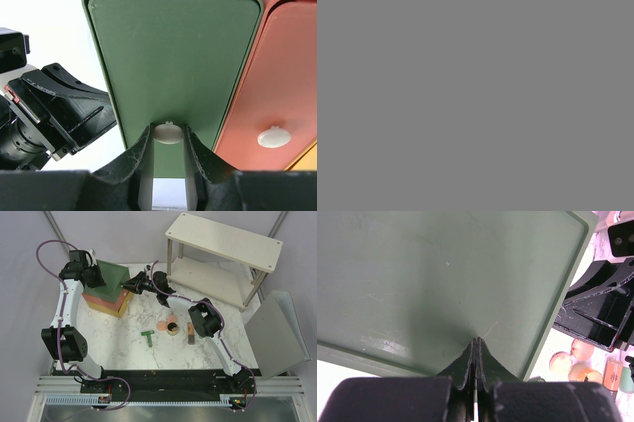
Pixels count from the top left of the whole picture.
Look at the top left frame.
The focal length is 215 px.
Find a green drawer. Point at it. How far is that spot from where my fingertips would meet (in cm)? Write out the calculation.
Where the fingertips would meet: pixel (169, 129), depth ≈ 14.9 cm
Green drawer: pixel (173, 50), depth ≈ 9.8 cm
Forward = object depth - fingertip depth = 9.8 - 14.9 = -5.1 cm
Right of the fingertips ≈ 0.3 cm
Down from the fingertips ≈ -4.3 cm
Straight-line distance = √(forward² + right² + down²) = √((-5.1)² + 0.3² + (-4.3)²) = 6.7 cm
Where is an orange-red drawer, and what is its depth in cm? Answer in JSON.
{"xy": [296, 72], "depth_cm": 10.7}
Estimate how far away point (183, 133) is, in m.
0.13
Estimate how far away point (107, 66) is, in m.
0.11
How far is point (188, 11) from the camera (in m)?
0.08
